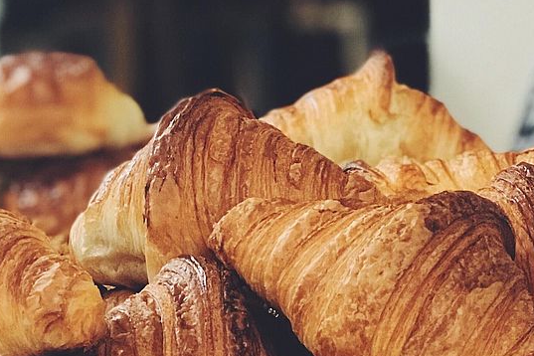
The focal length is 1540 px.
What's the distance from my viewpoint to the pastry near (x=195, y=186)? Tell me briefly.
About 22.8 inches.
